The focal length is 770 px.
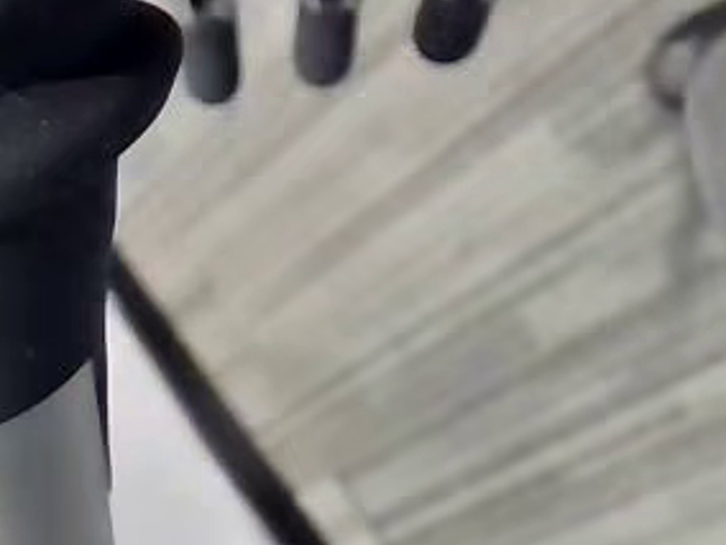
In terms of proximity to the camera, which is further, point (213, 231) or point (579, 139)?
point (213, 231)

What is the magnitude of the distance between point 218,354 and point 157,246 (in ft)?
0.395

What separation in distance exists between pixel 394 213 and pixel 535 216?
0.109m

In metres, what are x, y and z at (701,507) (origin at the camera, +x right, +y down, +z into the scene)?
(0.235, 0.163, 0.610)

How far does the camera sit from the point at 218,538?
684mm

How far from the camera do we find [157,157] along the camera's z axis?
716mm

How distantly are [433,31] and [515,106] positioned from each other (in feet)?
1.329

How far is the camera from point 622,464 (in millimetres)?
624

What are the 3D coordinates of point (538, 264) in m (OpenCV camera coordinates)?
(0.128, -0.007, 0.602)

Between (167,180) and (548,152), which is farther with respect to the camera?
(167,180)

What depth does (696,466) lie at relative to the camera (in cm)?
60.1

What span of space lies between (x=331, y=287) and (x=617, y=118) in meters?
0.268

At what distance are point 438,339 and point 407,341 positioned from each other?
0.089ft

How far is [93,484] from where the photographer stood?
3.07 inches

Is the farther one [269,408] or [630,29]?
[269,408]

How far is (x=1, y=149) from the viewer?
51 millimetres

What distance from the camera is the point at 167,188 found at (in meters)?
0.723

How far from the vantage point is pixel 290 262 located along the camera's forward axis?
69.1 centimetres

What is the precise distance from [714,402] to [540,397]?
4.57 inches

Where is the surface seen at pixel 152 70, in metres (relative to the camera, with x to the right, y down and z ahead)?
(-0.017, -0.016, 0.060)

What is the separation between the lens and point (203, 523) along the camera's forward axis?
0.679 meters
